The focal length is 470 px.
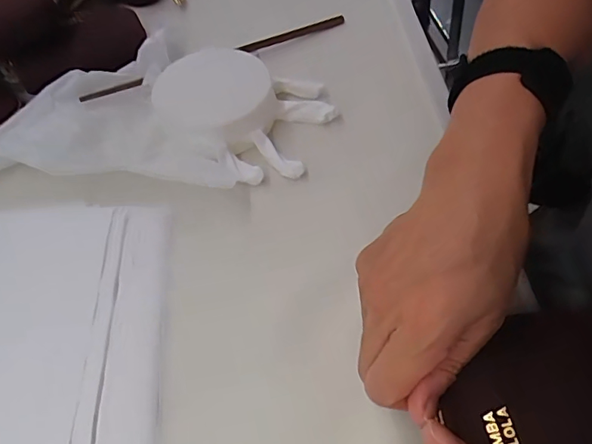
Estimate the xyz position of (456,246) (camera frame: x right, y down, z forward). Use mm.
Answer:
(73, 11, 216)

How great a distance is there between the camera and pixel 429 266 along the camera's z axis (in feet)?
0.70

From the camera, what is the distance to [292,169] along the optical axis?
344 millimetres

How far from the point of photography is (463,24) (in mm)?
1319

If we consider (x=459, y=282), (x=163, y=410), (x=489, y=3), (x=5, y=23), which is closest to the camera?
(x=459, y=282)

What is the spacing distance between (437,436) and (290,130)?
0.25 meters

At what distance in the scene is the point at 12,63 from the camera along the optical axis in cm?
42.4

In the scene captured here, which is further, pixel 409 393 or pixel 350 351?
pixel 350 351

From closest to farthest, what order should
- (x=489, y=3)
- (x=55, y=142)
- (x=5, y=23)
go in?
1. (x=489, y=3)
2. (x=55, y=142)
3. (x=5, y=23)

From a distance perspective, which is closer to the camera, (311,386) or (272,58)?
(311,386)

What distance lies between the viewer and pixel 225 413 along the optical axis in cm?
27.1

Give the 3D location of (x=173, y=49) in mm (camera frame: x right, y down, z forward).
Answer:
(-103, -146, 400)

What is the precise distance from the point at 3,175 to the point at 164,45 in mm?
160

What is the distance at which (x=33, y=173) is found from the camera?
1.110 feet

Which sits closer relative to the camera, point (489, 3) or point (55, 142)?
point (489, 3)

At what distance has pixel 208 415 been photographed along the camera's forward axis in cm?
27.0

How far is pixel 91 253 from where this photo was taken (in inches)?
13.98

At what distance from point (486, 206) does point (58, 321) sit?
0.32m

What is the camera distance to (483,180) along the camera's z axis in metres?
0.23

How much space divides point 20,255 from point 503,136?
34.1 centimetres

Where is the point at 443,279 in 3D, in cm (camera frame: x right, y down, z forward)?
(6.5, 2.5, 20.9)

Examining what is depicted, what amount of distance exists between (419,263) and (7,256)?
30.8 centimetres

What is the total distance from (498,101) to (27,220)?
32.6 cm
